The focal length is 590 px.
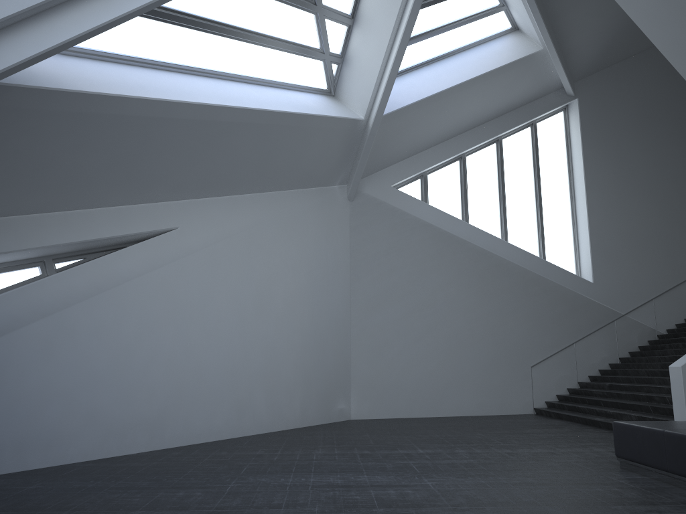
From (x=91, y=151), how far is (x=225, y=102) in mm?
2526

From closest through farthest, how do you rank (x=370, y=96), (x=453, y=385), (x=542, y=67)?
(x=370, y=96) < (x=453, y=385) < (x=542, y=67)

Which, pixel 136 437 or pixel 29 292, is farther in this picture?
pixel 136 437

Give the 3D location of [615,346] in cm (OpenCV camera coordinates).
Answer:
(799, 262, 1742)

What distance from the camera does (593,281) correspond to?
1760 cm

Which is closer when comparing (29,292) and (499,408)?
(29,292)

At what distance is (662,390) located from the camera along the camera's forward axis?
1264 centimetres

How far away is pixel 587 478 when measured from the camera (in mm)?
6791

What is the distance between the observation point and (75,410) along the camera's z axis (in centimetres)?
812

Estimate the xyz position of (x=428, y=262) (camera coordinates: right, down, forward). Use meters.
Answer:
(2.30, 0.15, 16.02)

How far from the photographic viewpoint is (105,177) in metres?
8.79

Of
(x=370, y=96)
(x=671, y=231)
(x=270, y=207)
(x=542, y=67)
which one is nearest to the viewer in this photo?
(x=270, y=207)

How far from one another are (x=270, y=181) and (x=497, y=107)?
26.4 feet

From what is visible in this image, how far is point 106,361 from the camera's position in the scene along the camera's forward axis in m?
8.63

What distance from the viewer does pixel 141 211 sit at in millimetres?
9771

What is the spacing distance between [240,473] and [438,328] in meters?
9.40

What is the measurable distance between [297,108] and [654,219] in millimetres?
12896

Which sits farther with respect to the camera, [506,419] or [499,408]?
[499,408]

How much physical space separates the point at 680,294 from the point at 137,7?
17848mm

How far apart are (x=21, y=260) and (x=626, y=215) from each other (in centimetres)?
1674

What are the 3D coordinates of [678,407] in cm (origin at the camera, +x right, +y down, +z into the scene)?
(544, 244, 962)

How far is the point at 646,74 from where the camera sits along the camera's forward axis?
19752 millimetres

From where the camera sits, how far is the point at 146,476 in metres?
7.02
